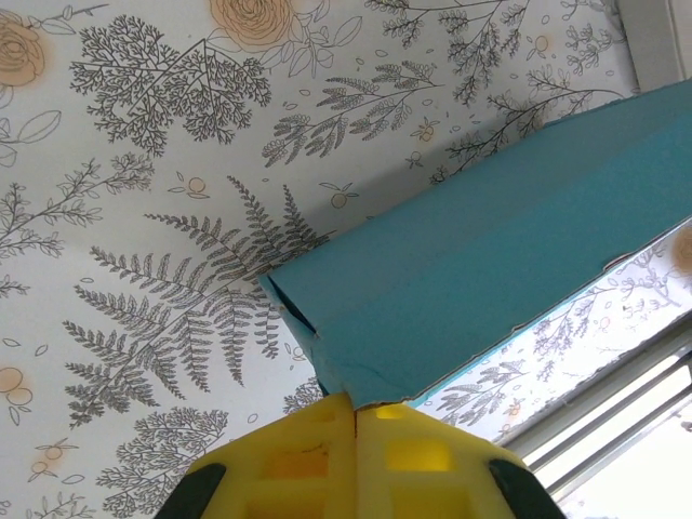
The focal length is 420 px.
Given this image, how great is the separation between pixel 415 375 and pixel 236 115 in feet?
0.55

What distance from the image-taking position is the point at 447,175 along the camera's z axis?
0.819 feet

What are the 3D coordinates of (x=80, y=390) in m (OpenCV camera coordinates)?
(-0.132, 0.064, 0.205)

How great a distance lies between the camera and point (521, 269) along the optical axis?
4.10 inches

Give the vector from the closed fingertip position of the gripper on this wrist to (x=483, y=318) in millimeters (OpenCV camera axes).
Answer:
(29, -21, 3)

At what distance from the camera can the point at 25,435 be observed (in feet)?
0.66

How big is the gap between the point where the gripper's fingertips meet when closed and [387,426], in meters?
0.02

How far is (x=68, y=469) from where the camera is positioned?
0.687 ft

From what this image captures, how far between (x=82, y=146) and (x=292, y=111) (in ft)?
0.32

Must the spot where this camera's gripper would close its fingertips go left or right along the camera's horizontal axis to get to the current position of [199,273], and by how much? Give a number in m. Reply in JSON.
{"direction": "left", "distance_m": 0.078}

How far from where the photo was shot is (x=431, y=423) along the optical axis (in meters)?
0.07

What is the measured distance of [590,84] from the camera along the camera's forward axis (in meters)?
0.27

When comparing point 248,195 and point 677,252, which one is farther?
point 677,252

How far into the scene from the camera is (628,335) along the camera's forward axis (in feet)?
1.06

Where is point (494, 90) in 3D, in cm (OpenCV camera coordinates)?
(8.7, -10.2, 25.0)

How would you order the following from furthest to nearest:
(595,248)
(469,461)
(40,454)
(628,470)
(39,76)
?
1. (628,470)
2. (40,454)
3. (39,76)
4. (595,248)
5. (469,461)

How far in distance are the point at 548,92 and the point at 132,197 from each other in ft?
0.82

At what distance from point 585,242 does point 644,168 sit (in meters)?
0.04

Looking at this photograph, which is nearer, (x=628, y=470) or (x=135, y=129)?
(x=135, y=129)

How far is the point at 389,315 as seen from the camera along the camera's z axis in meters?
0.10

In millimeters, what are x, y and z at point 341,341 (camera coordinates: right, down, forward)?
(-2, 19, 98)

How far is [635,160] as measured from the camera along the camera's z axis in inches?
4.77

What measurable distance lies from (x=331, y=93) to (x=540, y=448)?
11.43 inches

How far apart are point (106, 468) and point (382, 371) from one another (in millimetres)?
200

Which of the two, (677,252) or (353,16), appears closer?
(353,16)

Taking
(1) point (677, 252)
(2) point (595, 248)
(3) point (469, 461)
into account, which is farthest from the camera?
(1) point (677, 252)

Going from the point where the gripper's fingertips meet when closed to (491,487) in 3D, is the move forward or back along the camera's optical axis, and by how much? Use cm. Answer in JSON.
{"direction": "back", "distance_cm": 3.7}
